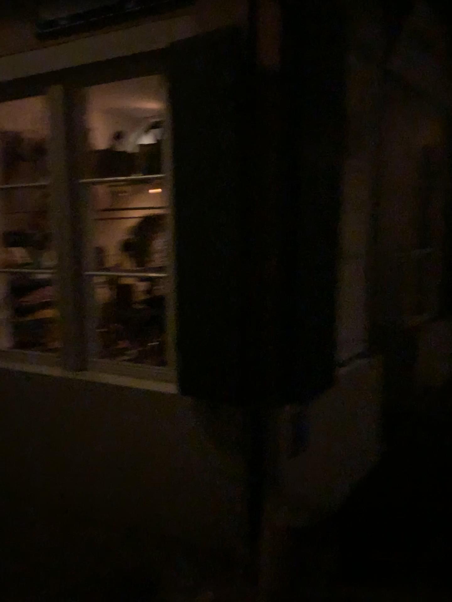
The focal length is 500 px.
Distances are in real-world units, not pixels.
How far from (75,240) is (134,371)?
75 centimetres

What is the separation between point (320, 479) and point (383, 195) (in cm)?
206

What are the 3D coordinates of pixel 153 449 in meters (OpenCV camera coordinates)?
(-0.36, 0.76, 2.48)

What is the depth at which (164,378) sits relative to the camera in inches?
97.8

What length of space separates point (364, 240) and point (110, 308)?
1.60 meters

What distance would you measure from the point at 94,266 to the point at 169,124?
3.02 feet

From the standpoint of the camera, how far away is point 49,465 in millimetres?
2818

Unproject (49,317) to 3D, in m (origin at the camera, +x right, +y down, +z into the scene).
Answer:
(-1.08, 0.14, 3.10)

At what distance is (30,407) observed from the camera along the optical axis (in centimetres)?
284

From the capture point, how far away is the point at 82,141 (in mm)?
2586

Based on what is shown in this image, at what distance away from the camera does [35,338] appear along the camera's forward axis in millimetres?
3119

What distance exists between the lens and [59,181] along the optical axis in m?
2.62

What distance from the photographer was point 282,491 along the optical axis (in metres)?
2.19

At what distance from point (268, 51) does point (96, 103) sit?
2.56 meters

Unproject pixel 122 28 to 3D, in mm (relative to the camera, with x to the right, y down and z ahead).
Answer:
(-473, -1228, 2316)

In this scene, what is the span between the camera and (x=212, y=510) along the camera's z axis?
2365mm

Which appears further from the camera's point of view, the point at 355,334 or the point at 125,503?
the point at 355,334

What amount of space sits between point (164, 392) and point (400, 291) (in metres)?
2.18

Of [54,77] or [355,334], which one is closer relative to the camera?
[54,77]

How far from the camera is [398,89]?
330cm
